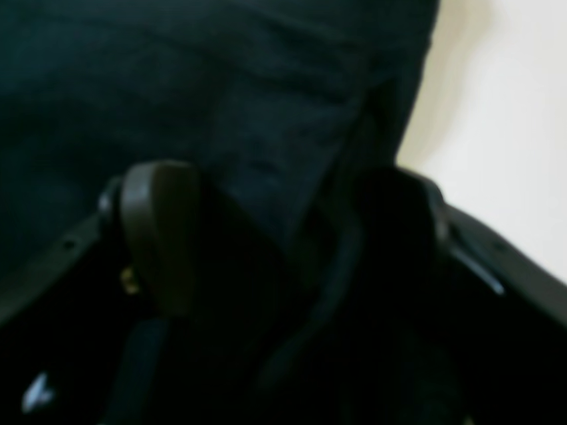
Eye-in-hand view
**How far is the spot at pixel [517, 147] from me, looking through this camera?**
0.10 metres

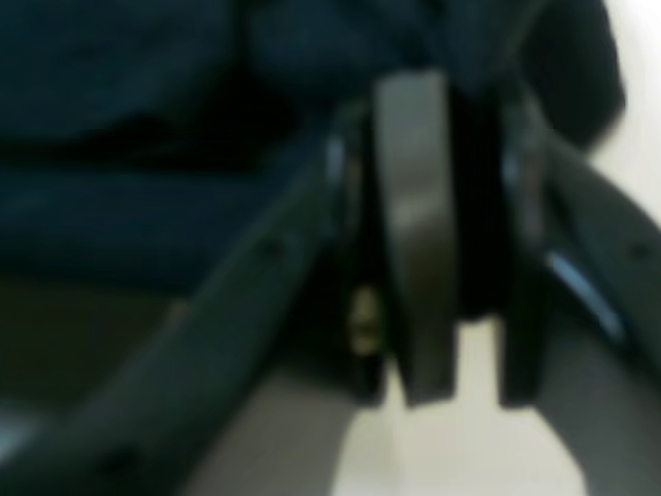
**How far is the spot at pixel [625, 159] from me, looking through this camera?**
0.21 metres

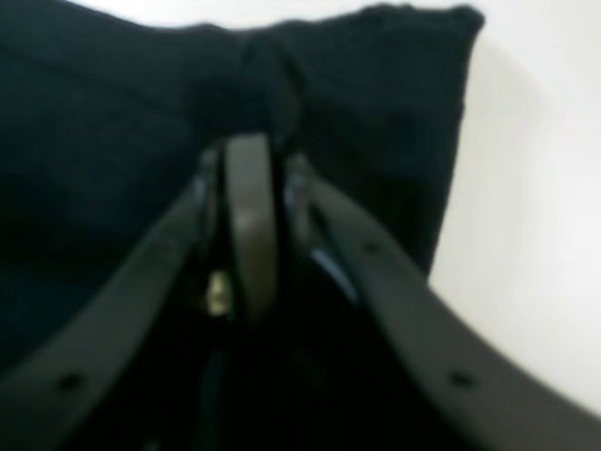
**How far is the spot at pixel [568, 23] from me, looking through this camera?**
0.15 metres

